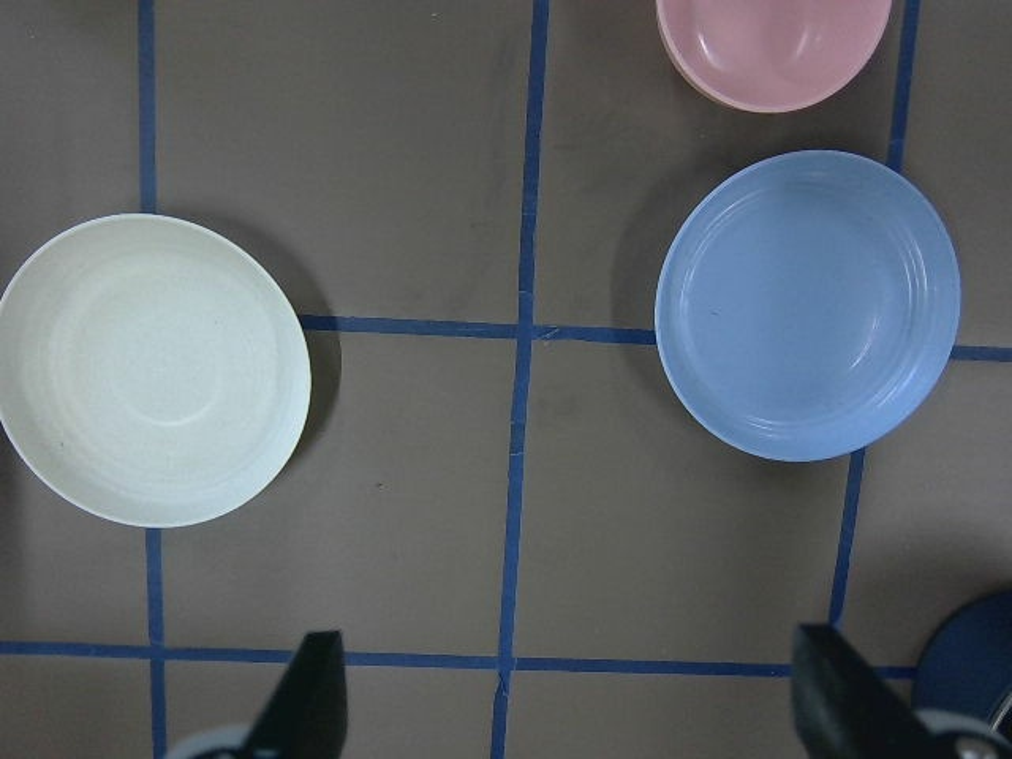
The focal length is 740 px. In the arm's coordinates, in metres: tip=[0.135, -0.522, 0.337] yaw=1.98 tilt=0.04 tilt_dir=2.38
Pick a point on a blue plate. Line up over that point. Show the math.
Blue plate: pixel (807, 317)
Spot straight below the gripper: (510, 416)
Gap right in the image: about 0.201 m
Gap up in the image: about 0.063 m
Image right, in the arm's axes = (cos(yaw), sin(yaw)) = (cos(1.98), sin(1.98)) = (-0.398, 0.917)
Image up, in the arm's axes = (-sin(yaw), cos(yaw)) = (-0.917, -0.398)
Move = gap right * image right + gap up * image up = 0.201 * (-0.398, 0.917) + 0.063 * (-0.917, -0.398) = (-0.138, 0.159) m
Target = tip + move = (0.135, -0.522) + (-0.138, 0.159) = (-0.003, -0.363) m
Length of the move = sqrt((-0.138)^2 + 0.159^2) = 0.211 m
Lined up to begin with (within 0.02 m)? 0.211 >= 0.02, so no
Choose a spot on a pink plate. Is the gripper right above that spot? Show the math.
Pink plate: pixel (764, 56)
Spot straight below the gripper: (510, 416)
Gap right in the image: about 0.164 m
Gap up in the image: about 0.228 m
Image right, in the arm's axes = (cos(yaw), sin(yaw)) = (cos(1.98), sin(1.98)) = (-0.398, 0.917)
Image up, in the arm's axes = (-sin(yaw), cos(yaw)) = (-0.917, -0.398)
Move = gap right * image right + gap up * image up = 0.164 * (-0.398, 0.917) + 0.228 * (-0.917, -0.398) = (-0.274, 0.060) m
Target = tip + move = (0.135, -0.522) + (-0.274, 0.060) = (-0.139, -0.462) m
Length of the move = sqrt((-0.274)^2 + 0.060^2) = 0.280 m
Lined up (within 0.02 m)? 0.280 >= 0.02, so no
